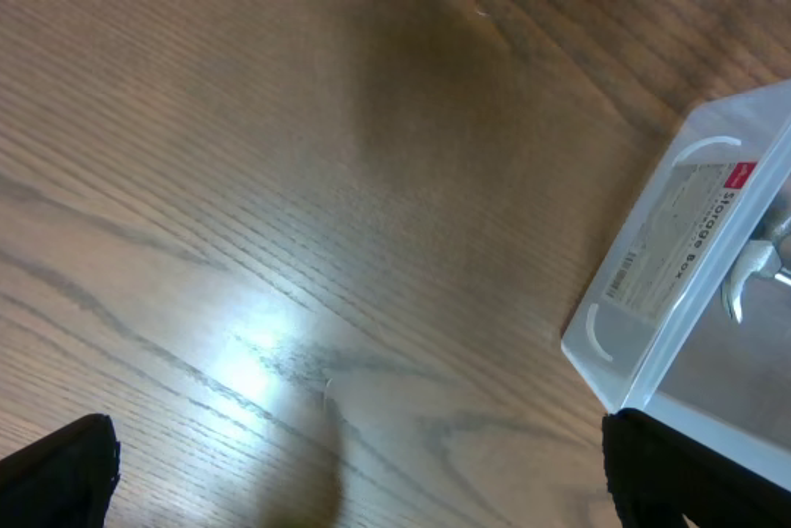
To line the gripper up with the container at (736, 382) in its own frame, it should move 23.0 centimeters to the right and 12.7 centimeters down.
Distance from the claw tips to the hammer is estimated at 28.2 centimeters.
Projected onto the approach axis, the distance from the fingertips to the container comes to 16.7 centimeters.
